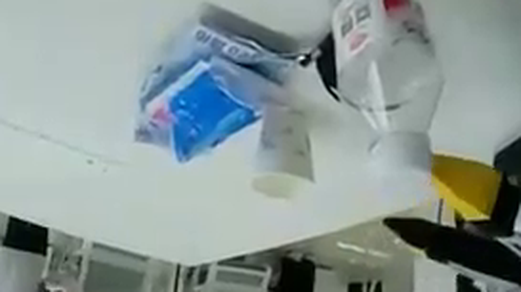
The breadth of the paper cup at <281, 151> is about 5.8 cm.
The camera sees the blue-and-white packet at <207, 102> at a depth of 38.4 cm.
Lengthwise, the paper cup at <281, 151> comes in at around 10.1 cm.
